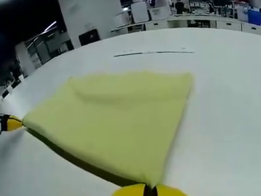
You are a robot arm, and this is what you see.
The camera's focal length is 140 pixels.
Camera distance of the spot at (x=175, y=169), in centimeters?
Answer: approx. 11.3 cm
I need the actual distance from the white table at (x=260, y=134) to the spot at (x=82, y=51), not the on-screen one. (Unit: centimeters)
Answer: approx. 111.0 cm
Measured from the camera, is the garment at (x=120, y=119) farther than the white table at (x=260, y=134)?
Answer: yes
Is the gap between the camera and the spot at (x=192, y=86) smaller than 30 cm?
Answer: yes
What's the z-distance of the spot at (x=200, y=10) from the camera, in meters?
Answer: approx. 4.356 m
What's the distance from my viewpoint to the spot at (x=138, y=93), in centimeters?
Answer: approx. 22.4 cm
